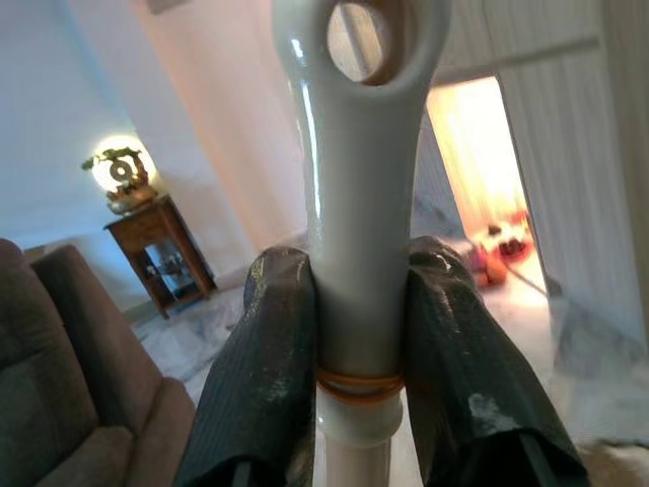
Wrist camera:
More than 500 mm between the camera and the spot at (15, 404)? Answer: yep
Distance of the spot at (435, 339) from the lens (millimetres)? Answer: 65
Depth estimate for the spot at (56, 353), please. In millimetres, please. Answer: 794
Give me the depth of the spot at (574, 203). In millimetres, please. Answer: 1093
the depth at the spot at (514, 26) (millimetres)? Answer: 1056
Next, the distance between the spot at (56, 353) and the spot at (574, 203). In millimetres, please. Answer: 1265
